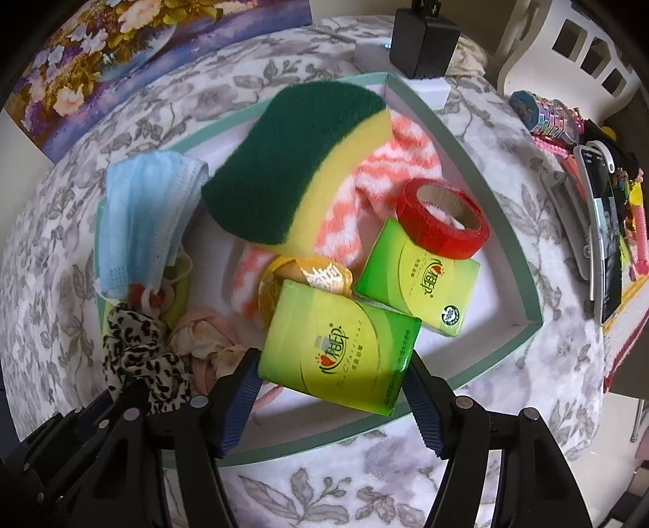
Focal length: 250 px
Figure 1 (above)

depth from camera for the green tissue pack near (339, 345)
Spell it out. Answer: One hundred one millimetres.
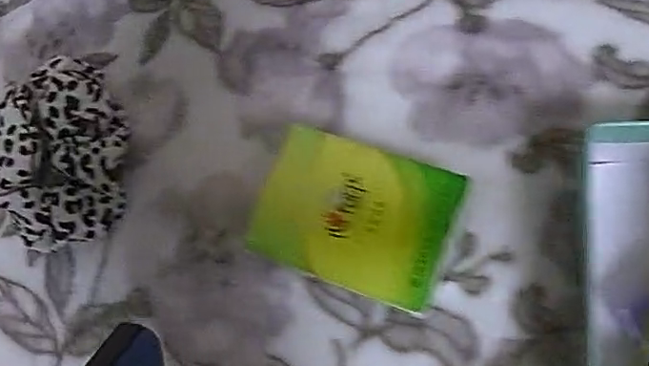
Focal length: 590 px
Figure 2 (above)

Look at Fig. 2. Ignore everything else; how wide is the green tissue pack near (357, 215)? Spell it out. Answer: Sixty-three millimetres.
